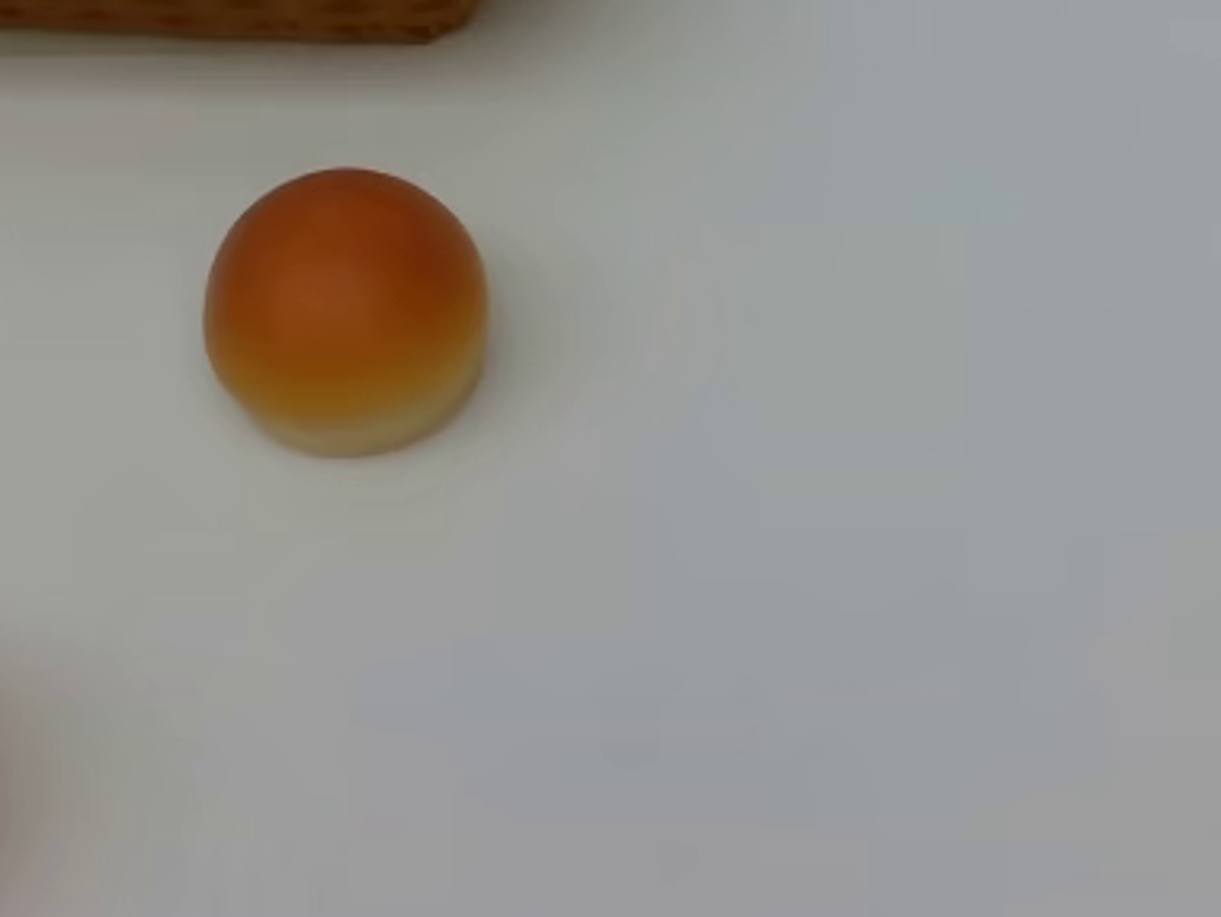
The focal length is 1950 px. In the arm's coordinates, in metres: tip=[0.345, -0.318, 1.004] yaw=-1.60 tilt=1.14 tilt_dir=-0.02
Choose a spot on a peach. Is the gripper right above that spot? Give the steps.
Peach: at (344, 309)
Where the gripper would land: below the picture
Error right in the picture ~ -0.042 m
Error up in the picture ~ 0.196 m
Picture right, in the arm's axes = (cos(yaw), sin(yaw)) = (cos(-1.60), sin(-1.60)) = (-0.029, -1.000)
Picture up, in the arm's axes = (-sin(yaw), cos(yaw)) = (1.000, -0.029)
Move = error right * picture right + error up * picture up = -0.042 * (-0.029, -1.000) + 0.196 * (1.000, -0.029) = (0.197, 0.036) m
New position = tip + move = (0.345, -0.318) + (0.197, 0.036) = (0.542, -0.282) m
Length of the move = sqrt(0.197**2 + 0.036**2) = 0.200 m
Lined up (within 0.02 m)? 0.200 >= 0.02, so no
